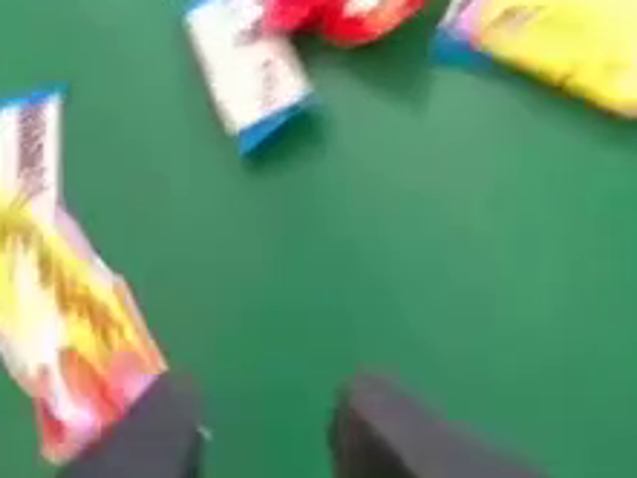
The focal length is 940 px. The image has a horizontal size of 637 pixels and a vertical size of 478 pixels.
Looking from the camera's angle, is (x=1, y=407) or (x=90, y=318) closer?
(x=90, y=318)

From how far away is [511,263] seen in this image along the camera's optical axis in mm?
295

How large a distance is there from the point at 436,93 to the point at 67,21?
18.0cm

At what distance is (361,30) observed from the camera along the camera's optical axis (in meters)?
0.34

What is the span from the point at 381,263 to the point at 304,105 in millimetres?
76

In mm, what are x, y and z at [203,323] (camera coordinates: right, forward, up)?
(-39, 313, -29)

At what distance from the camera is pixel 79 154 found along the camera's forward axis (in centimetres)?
37.0

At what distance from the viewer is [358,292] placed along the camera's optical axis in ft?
1.00

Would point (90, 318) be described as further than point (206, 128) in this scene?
No

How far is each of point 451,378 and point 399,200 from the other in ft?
0.22

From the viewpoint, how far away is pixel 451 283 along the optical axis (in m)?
0.30

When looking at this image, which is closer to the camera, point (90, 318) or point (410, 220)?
point (90, 318)

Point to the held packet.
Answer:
(41, 292)

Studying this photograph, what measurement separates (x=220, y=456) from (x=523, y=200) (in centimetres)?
12.4

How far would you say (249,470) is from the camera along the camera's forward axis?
0.925 feet

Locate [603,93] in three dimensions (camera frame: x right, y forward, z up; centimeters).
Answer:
(8.8, 30.9, 4.6)

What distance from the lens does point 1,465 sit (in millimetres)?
305

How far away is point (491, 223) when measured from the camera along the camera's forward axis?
0.999 ft
